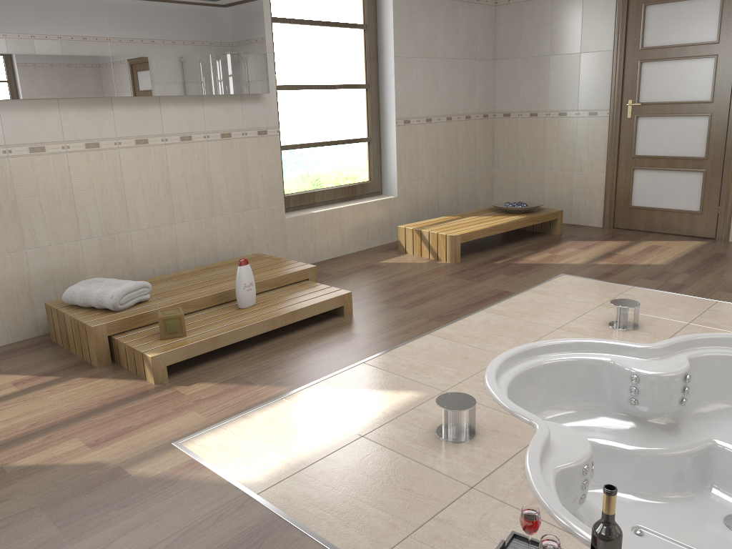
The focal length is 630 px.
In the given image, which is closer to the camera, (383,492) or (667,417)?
(383,492)

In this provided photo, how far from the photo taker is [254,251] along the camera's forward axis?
4.60 m

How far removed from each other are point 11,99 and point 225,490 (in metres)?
2.48

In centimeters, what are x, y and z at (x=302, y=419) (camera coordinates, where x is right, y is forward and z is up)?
(-26, 254, -58)

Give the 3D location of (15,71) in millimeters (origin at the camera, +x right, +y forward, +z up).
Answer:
(-1797, 3249, 1039)

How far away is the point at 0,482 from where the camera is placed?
219 cm

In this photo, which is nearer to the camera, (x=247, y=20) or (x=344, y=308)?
(x=344, y=308)

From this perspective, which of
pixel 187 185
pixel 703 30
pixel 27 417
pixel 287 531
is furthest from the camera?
pixel 703 30

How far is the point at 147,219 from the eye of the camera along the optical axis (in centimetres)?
398

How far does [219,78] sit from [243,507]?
294 cm

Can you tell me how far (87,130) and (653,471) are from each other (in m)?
3.48

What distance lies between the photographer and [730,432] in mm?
3076

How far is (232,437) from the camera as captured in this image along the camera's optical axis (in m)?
2.43

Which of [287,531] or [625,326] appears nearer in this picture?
[287,531]

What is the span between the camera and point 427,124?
5.76m

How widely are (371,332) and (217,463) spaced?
1384 mm

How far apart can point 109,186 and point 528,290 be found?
8.79 feet

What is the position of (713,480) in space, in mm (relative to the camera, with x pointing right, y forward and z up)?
(1657, 3027, -981)

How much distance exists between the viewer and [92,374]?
3.06 m

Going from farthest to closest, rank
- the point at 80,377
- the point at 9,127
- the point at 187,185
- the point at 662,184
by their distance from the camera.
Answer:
the point at 662,184
the point at 187,185
the point at 9,127
the point at 80,377

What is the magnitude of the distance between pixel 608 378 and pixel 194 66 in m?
3.01

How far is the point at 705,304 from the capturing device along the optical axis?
12.2 ft

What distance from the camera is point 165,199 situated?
4042 millimetres
